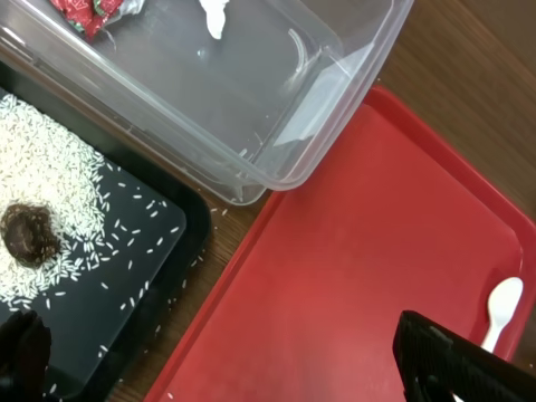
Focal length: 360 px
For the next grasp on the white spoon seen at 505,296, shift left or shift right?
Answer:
Right
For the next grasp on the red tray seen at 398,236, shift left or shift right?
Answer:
Right
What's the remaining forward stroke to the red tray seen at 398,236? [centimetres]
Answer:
23 centimetres
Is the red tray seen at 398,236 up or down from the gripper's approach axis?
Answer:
Down
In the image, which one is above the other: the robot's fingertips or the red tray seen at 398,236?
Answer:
The red tray seen at 398,236
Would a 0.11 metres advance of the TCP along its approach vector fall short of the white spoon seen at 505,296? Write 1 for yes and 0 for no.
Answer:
1
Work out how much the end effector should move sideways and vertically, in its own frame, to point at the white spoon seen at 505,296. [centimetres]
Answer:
Right: 29 centimetres, down: 17 centimetres
